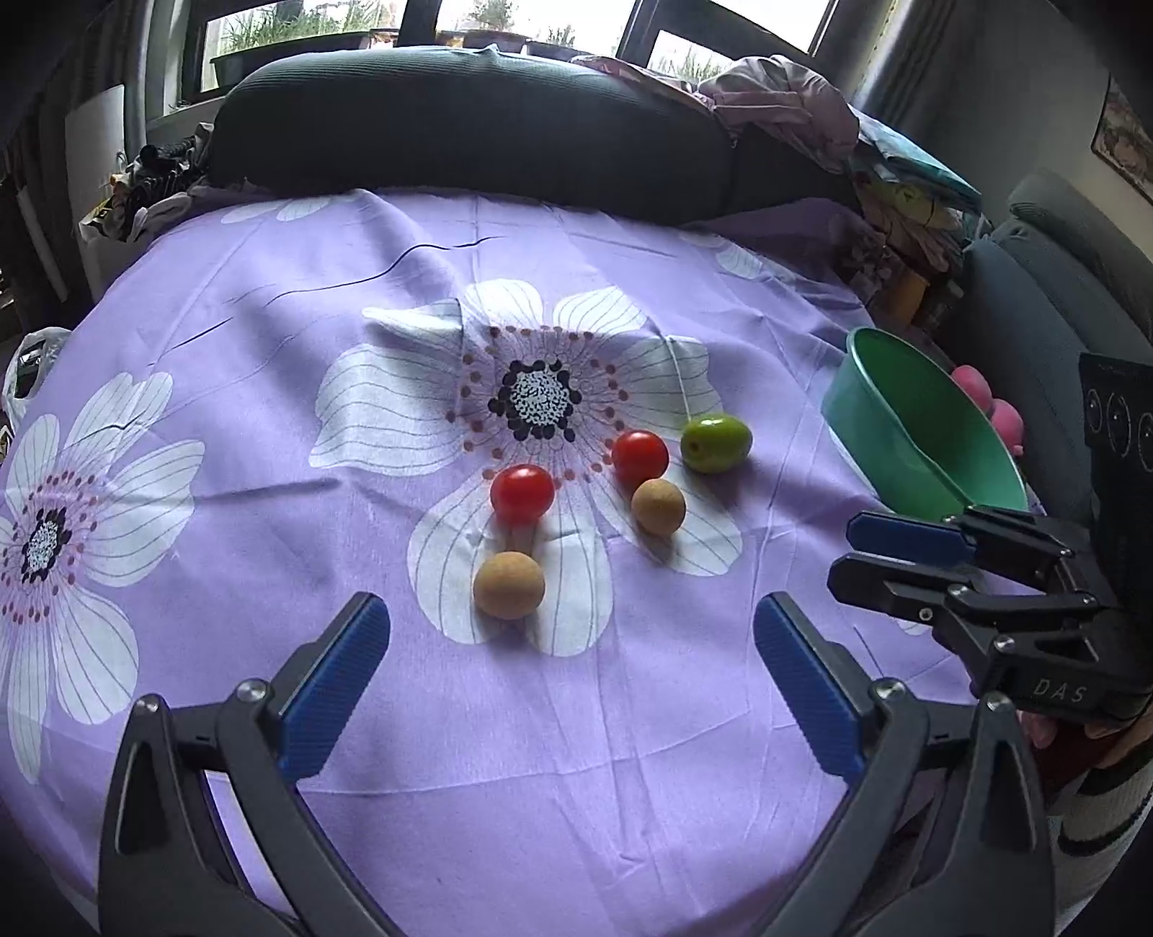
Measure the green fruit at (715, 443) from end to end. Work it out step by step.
True size ≈ 3.2 cm
Edges: (713, 413), (718, 473)
Size in pixels = √((718 - 713)² + (473 - 413)²) = 60 px
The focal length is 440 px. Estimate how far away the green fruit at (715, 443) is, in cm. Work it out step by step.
Distance = focal length · true size / size in pixels = 440 · 3.2 / 60 = 23.5 cm
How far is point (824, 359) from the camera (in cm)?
36.9
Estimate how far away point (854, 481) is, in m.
0.223
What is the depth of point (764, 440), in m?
0.252
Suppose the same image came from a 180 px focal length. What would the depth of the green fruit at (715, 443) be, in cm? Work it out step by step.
Distance = focal length · true size / size in pixels = 180 · 3.2 / 60 = 9.6 cm
